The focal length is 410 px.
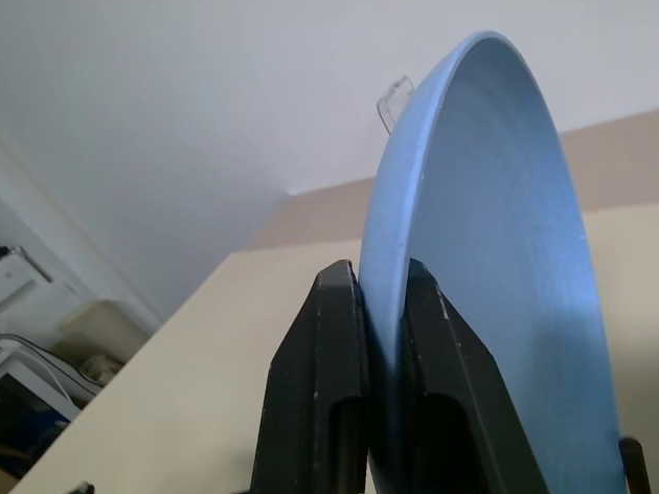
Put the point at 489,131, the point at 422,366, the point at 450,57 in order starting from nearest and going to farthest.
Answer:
1. the point at 422,366
2. the point at 450,57
3. the point at 489,131

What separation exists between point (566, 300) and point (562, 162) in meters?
0.07

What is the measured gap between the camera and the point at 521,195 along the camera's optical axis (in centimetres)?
19.0

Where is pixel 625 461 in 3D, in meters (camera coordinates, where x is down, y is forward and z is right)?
(0.094, 0.181, 0.130)

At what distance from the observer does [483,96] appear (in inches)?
5.90

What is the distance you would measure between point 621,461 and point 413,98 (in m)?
0.19

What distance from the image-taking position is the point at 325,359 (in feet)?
0.20

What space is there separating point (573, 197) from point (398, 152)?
16.5 cm

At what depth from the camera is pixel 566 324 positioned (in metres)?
0.20

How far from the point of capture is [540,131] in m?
0.19

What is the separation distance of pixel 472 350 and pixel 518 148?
0.14m

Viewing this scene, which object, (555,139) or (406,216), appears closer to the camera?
(406,216)

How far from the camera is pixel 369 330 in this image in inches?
2.82

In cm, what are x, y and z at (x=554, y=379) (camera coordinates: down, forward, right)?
(6.1, 18.9, 10.3)

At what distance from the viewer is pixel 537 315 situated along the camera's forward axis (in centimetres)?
19.3

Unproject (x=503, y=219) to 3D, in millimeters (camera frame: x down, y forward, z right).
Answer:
(-12, 178, 75)

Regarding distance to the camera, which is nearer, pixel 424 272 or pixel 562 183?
pixel 424 272

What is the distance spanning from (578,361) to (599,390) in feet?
0.05

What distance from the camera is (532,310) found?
0.19 metres

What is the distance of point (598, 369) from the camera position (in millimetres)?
198

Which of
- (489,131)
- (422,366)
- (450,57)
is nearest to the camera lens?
(422,366)
